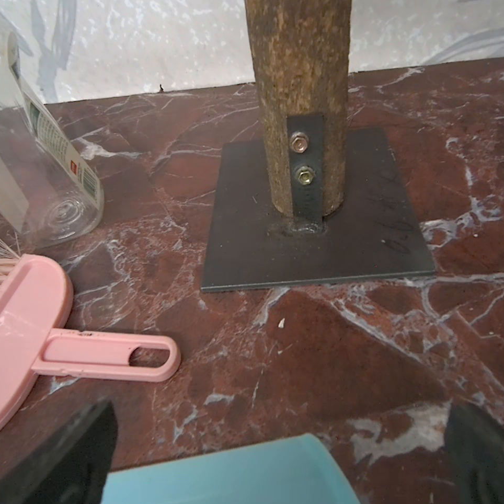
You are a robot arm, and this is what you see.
[request] The blue dustpan located at x=221, y=487 - right of the hand or not?
[reply] no
